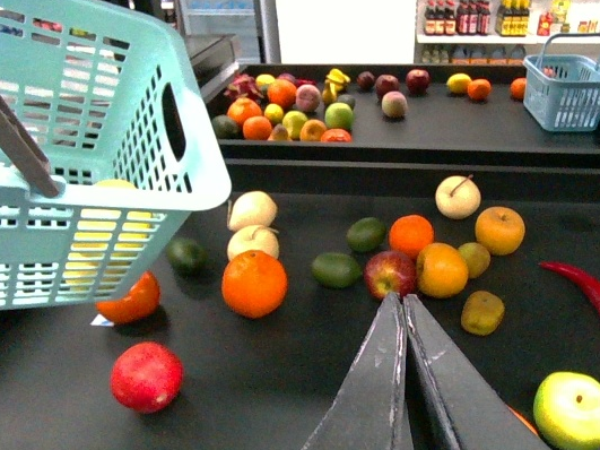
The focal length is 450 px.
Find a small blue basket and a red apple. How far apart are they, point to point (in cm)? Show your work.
Small blue basket: at (564, 91), depth ≈ 128.4 cm
Red apple: at (147, 377), depth ≈ 51.6 cm
Gap across the image ≈ 98.8 cm
Depth gap = 128.4 − 51.6 = 76.8 cm
Straight-line distance = √(gap across the image² + depth gap²) = √(98.8² + 76.8²) = 125.1 cm
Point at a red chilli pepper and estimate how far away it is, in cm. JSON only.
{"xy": [598, 292], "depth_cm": 68.8}
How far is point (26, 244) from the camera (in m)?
0.327
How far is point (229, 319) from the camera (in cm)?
67.8
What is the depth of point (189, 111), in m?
0.405
